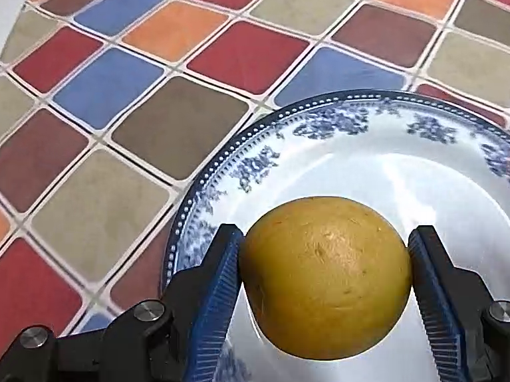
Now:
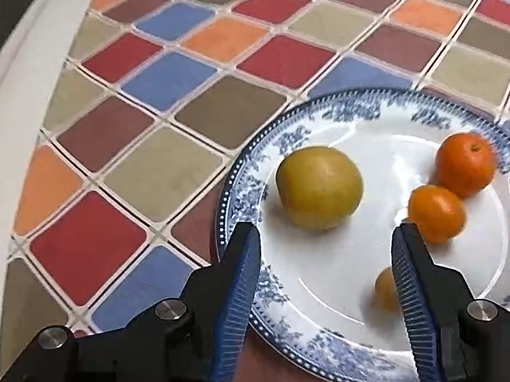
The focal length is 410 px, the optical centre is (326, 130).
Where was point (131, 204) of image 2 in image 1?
[63, 256]
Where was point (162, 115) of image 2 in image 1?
[97, 134]
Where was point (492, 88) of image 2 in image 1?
[498, 83]
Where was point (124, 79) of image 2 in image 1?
[56, 87]
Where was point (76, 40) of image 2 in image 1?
[10, 39]
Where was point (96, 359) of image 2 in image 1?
on the gripper
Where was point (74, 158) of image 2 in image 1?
[0, 194]
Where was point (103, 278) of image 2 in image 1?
hidden
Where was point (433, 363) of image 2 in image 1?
on the gripper
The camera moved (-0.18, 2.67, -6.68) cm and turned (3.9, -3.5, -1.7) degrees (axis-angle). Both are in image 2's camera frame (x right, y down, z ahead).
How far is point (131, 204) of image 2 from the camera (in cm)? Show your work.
Match in image 1: (63, 256)
Lens distortion: too large to triangulate
Depth ≈ 25.1 cm
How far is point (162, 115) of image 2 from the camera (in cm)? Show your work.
Match in image 1: (97, 134)
Lens distortion: too large to triangulate
Depth ≈ 31.0 cm
